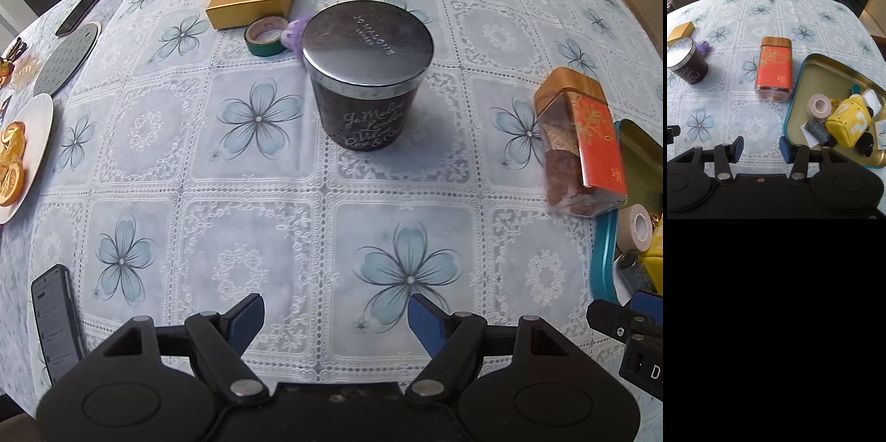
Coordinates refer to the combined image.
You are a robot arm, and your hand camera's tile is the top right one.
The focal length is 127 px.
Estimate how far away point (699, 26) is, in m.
0.34
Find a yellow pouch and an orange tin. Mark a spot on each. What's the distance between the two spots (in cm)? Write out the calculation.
Yellow pouch: pixel (849, 122), depth ~ 16.7 cm
Orange tin: pixel (774, 67), depth ~ 20.2 cm
Gap across the image ~ 15.2 cm
Depth gap = 20.2 - 16.7 = 3.5 cm
Total distance = sqrt(gap across the image**2 + depth gap**2) = sqrt(15.2**2 + 3.5**2) = 15.6 cm
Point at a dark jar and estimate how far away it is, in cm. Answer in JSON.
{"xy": [684, 62], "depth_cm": 19.4}
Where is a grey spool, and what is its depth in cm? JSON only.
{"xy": [819, 133], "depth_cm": 20.5}
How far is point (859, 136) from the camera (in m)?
0.17
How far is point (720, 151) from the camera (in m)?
0.09
